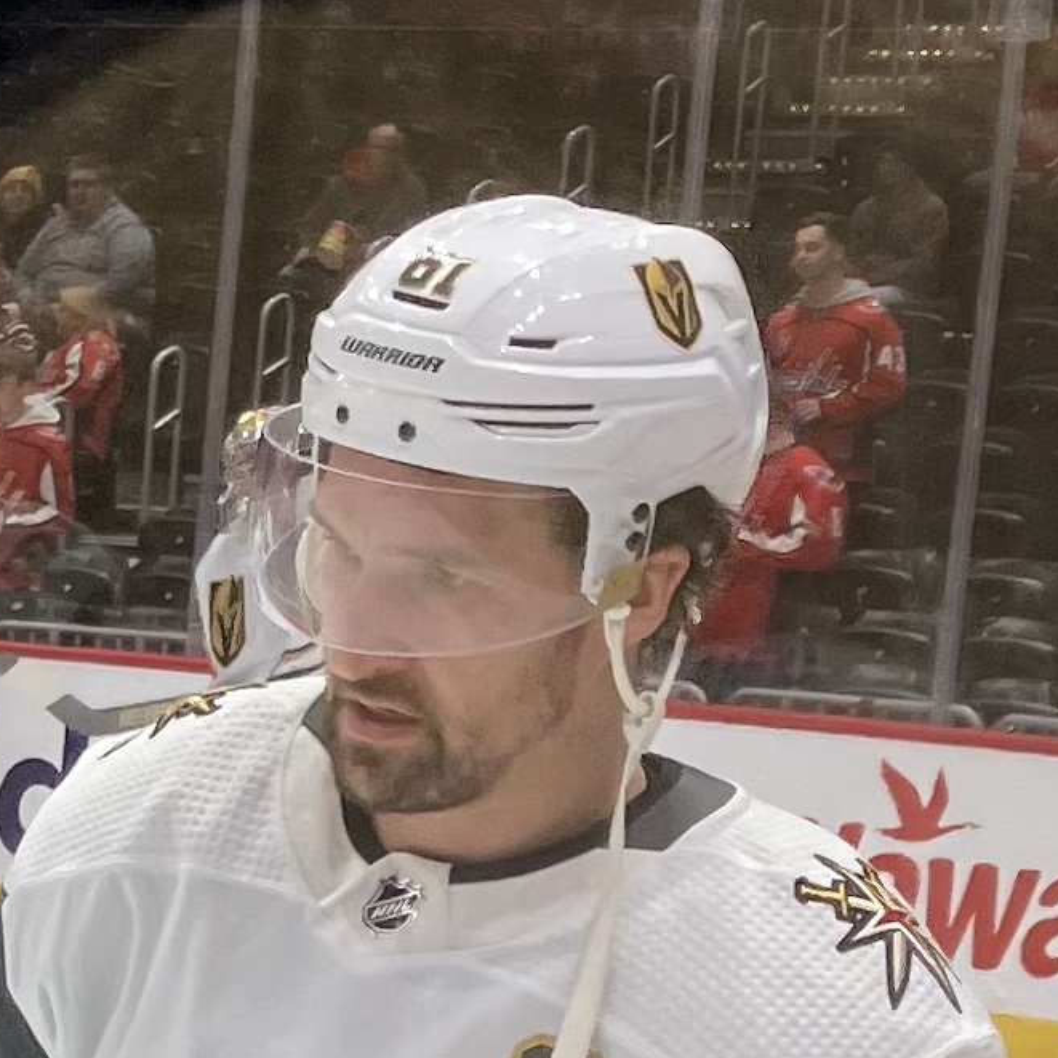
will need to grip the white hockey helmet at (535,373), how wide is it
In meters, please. 0.23 meters
